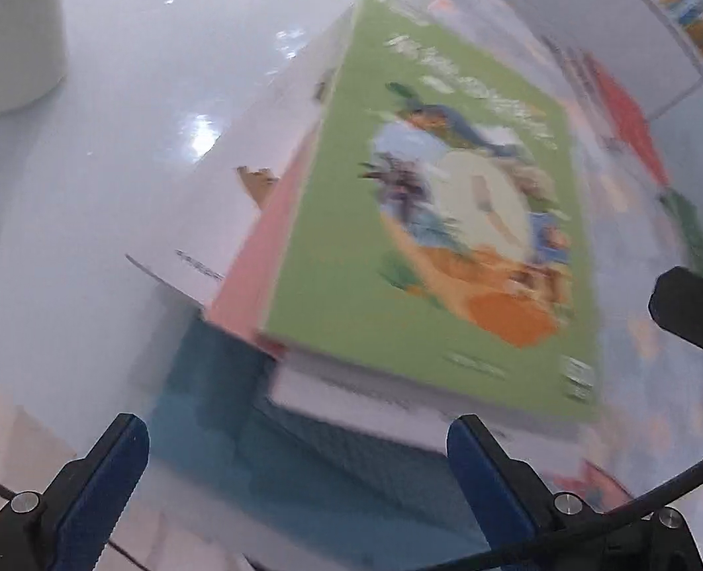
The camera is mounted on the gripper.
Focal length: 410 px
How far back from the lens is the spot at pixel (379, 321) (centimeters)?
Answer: 14.0
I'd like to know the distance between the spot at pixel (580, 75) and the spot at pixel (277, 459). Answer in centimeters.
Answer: 63.9
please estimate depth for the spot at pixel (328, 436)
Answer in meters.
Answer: 0.168
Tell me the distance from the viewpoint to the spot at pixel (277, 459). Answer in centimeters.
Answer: 15.5
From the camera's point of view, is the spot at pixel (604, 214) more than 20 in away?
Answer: No
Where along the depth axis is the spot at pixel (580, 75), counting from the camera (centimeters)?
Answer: 48.4
